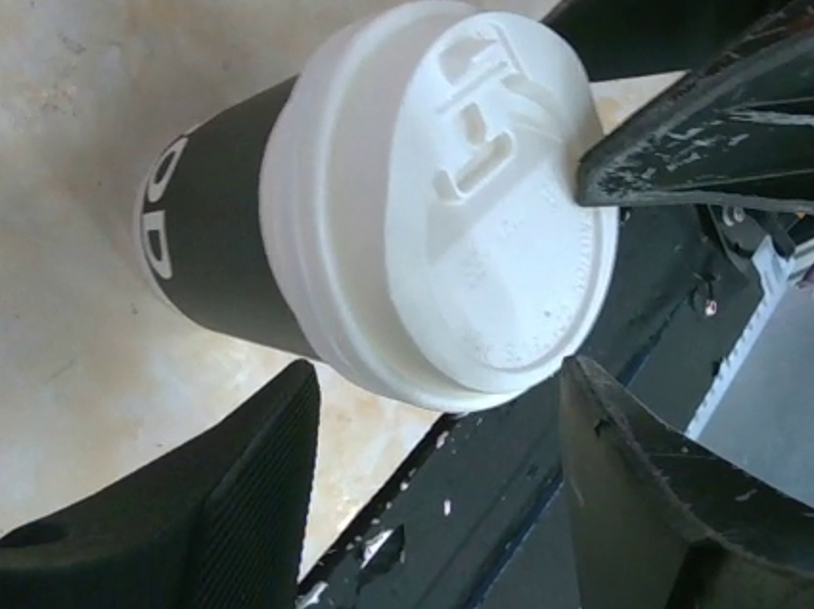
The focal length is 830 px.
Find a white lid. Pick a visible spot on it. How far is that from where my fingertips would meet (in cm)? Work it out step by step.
Where the fingertips would meet: at (438, 378), depth ≈ 14.9 cm
White lid: at (439, 249), depth ≈ 15.5 cm
Ahead = object depth - fingertip depth = 15.5 - 14.9 = 0.6 cm
Right of the fingertips ≈ 0.0 cm
Down from the fingertips ≈ -2.3 cm
Straight-line distance = √(ahead² + right² + down²) = √(0.6² + 0.0² + (-2.3)²) = 2.4 cm
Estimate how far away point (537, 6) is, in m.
0.362
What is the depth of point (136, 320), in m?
0.241
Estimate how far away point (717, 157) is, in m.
0.185
